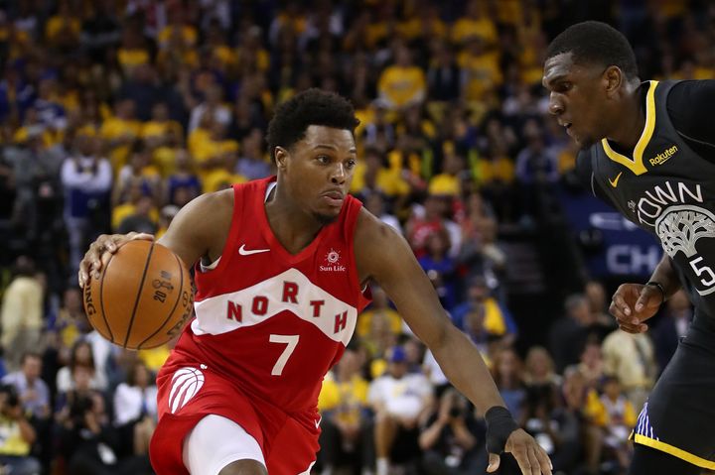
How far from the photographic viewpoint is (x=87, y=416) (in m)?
10.6

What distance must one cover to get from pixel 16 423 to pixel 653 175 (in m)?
7.54

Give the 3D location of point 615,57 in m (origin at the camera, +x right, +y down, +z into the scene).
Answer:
(1.09, -0.76, 4.70)

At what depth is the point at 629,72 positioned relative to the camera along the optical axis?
477cm

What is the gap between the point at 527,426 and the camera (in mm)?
10797

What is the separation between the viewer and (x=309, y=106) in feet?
16.2

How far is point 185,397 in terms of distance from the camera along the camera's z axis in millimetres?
4730

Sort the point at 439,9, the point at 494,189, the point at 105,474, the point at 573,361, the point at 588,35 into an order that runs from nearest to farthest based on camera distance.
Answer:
1. the point at 588,35
2. the point at 105,474
3. the point at 573,361
4. the point at 494,189
5. the point at 439,9

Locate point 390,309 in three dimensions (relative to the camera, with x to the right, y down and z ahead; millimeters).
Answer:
(383, 835, 12812)

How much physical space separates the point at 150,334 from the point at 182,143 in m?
9.82

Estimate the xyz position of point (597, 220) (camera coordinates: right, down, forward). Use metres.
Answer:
(3.16, -0.22, 14.65)

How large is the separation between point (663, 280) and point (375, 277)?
4.54ft

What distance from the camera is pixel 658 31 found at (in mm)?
17984

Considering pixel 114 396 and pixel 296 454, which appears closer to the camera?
pixel 296 454

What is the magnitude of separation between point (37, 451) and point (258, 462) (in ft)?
22.3

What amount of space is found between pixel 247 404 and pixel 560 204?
1063 cm

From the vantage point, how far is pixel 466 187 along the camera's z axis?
1400 cm

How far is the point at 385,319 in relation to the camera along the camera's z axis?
1213cm

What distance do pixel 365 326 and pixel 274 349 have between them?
25.5ft

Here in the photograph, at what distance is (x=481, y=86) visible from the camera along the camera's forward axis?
16.4 metres

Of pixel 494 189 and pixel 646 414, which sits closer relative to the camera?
pixel 646 414

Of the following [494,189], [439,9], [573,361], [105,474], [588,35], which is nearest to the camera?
[588,35]

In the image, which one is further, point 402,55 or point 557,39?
point 402,55
